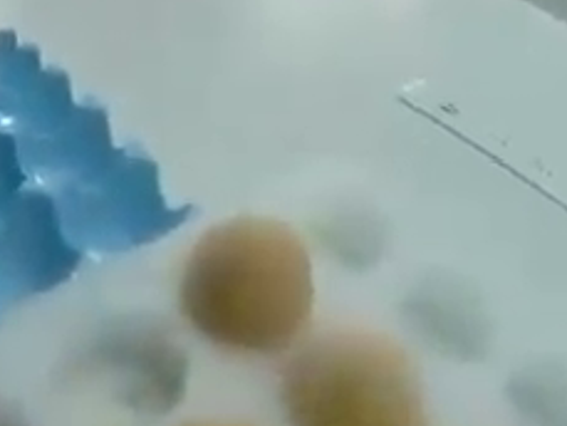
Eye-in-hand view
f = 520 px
### Width of the brown egg at pixel (246, 276) please. Use a full sentence.
A gripper closing on the brown egg at pixel (246, 276) needs an opening of about 4.2 cm.

### Please tell me the depth of the blue egg tray at pixel (25, 186) as seen from the camera. Use a full sentence.
The blue egg tray at pixel (25, 186) sits 19.6 cm from the camera.

